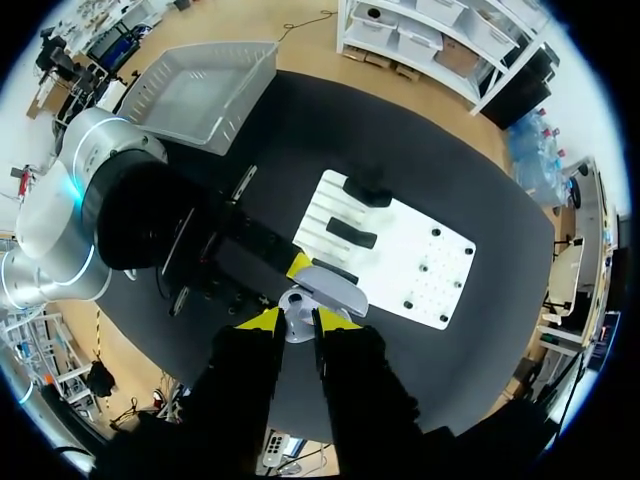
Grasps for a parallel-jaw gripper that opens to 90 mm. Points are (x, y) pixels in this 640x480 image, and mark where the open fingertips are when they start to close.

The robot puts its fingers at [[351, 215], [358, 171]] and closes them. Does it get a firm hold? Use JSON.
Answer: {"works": true}

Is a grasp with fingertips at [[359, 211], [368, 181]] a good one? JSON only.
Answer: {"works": true}

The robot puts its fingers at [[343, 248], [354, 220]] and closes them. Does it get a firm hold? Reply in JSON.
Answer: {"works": true}

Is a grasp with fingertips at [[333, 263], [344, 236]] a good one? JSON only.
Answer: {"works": false, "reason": "finger_hits_object"}

